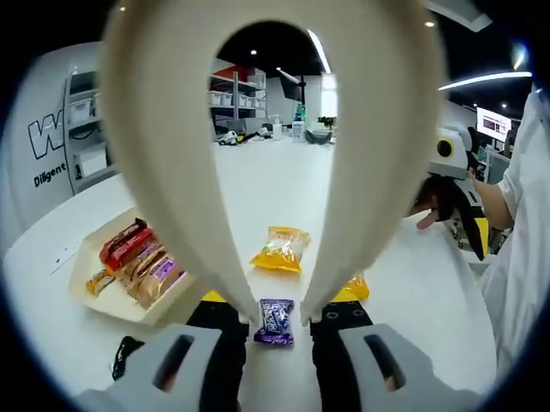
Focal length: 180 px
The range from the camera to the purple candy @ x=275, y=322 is 11.3 centimeters.
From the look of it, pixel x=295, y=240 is 19.0 centimeters from the camera.
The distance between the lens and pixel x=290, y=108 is 384.9 centimeters.
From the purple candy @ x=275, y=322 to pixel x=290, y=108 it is 443.5 centimeters.
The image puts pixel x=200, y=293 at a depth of 14.1 centimeters.
